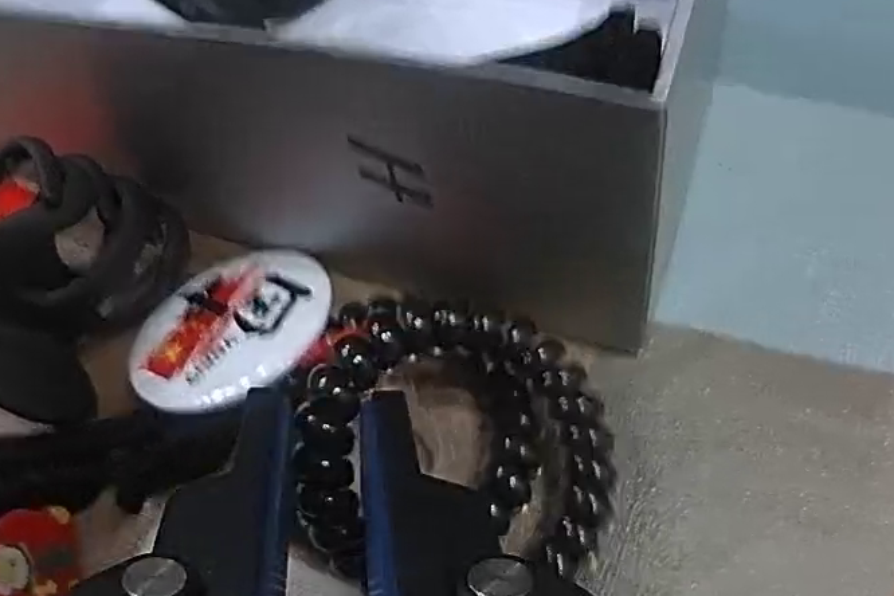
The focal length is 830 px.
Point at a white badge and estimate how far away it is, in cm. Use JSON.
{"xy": [232, 324], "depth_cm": 15.2}
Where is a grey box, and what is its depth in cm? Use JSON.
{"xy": [306, 129], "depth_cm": 13.2}
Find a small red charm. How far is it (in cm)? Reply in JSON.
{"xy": [24, 565], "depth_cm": 12.9}
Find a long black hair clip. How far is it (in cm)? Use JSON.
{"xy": [38, 458], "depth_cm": 14.6}
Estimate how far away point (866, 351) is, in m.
0.126
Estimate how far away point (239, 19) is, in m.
0.203
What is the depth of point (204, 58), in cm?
12.8
